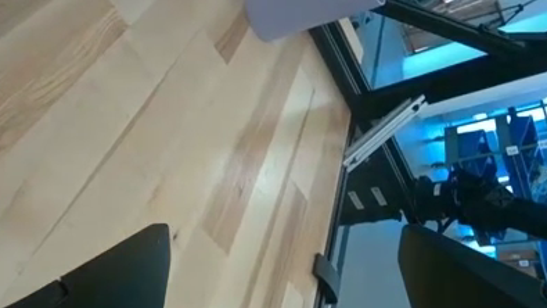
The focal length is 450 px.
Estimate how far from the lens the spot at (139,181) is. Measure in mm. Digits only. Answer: 300
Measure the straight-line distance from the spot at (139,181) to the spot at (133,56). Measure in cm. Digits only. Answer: 9.2
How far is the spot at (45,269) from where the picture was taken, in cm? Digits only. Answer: 22.9
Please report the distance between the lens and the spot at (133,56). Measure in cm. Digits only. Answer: 32.1
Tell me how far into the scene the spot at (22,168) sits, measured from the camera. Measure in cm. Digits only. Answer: 23.1
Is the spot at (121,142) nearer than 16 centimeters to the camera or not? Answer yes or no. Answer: No
